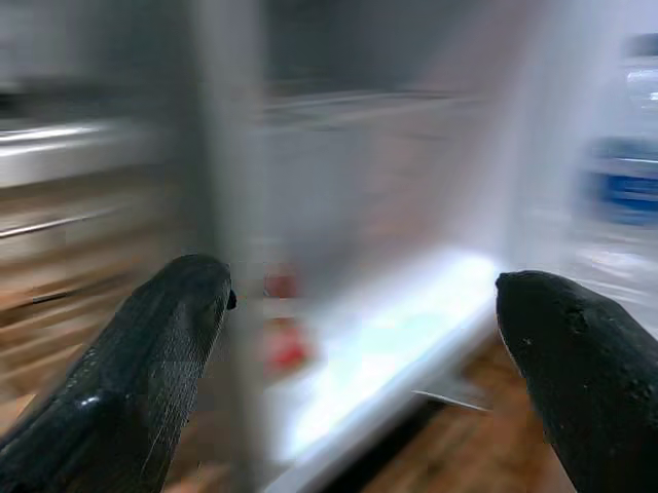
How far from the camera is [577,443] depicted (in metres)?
0.071

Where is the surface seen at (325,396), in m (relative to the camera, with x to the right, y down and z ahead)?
(-0.003, 0.108, 0.292)

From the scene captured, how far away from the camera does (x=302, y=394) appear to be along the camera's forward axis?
289 mm

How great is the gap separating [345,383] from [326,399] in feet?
0.072

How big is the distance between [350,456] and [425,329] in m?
0.136

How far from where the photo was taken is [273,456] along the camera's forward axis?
0.803ft

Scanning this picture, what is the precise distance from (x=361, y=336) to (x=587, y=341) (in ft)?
0.960

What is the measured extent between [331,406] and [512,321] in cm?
21.9

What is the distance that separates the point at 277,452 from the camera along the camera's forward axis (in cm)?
24.8

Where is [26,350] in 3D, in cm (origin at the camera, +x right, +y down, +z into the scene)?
(-30.5, 10.8, 41.5)

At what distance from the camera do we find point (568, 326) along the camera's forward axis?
0.075 metres

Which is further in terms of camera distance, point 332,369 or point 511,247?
point 511,247

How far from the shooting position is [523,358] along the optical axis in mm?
87

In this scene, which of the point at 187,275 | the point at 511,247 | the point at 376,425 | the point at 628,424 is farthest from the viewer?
the point at 511,247

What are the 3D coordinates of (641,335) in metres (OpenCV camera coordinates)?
(0.050, 0.015, 0.067)

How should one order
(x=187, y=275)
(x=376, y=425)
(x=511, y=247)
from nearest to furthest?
(x=187, y=275)
(x=376, y=425)
(x=511, y=247)

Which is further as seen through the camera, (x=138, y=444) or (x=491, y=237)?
(x=491, y=237)

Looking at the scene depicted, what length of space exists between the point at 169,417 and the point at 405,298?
0.357 m

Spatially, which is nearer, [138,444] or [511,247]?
[138,444]

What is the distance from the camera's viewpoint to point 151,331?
0.065m

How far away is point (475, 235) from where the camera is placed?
490 millimetres

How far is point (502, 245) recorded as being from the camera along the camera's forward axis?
0.467m

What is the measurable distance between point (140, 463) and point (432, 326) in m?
0.336
